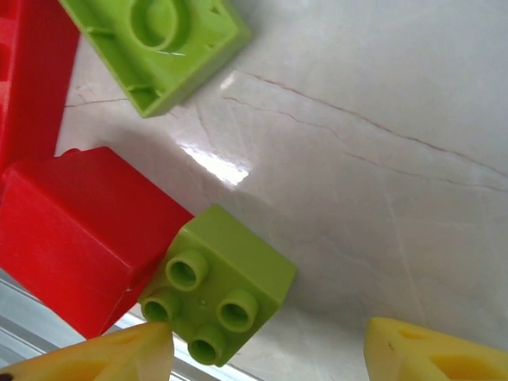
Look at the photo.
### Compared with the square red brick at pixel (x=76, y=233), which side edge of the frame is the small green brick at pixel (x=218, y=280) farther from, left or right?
Left

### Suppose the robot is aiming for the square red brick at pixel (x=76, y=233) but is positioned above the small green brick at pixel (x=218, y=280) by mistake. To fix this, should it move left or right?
Left

